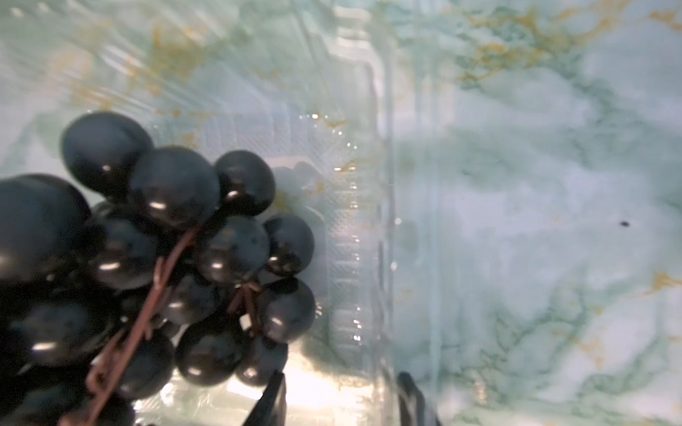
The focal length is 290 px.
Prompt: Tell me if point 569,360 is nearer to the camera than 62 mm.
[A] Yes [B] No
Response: B

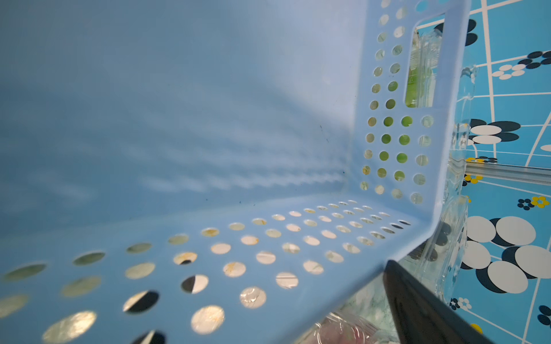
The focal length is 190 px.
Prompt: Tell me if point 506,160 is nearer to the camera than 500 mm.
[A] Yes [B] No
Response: B

